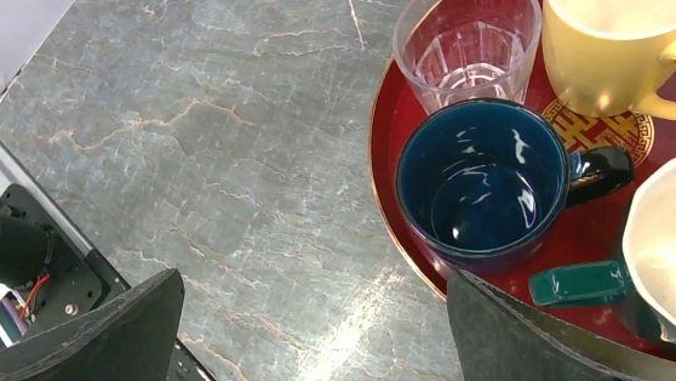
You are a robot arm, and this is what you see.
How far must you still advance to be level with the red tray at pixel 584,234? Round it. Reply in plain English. Projected onto the approach axis, the distance from the fingertips to the red tray at pixel 584,234 comes to 0.10 metres.
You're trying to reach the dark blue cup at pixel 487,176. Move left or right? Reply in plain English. Relative to my fingers, the dark blue cup at pixel 487,176 is on my right.
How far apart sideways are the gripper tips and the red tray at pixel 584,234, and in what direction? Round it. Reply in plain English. For the fingers to line up with the red tray at pixel 584,234, the hand should shift 0.17 metres to the right.
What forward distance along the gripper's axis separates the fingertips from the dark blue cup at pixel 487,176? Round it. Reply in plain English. Measured along the approach axis, the fingertips are short of the dark blue cup at pixel 487,176 by 0.14 metres.
